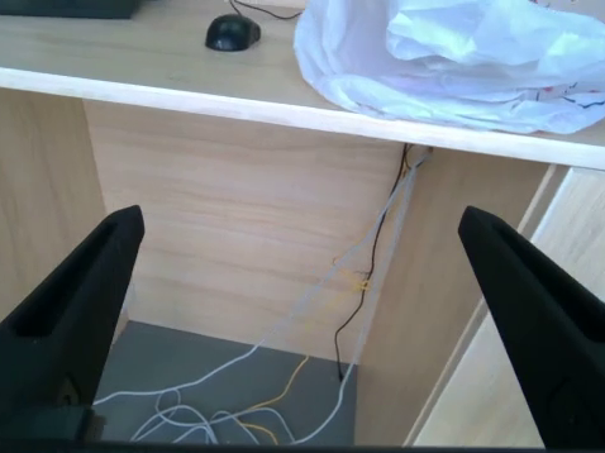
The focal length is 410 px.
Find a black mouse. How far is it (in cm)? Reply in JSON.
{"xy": [233, 32], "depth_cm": 43.7}
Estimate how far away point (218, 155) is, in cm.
82.8
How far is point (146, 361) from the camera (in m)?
1.107
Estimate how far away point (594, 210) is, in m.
0.320
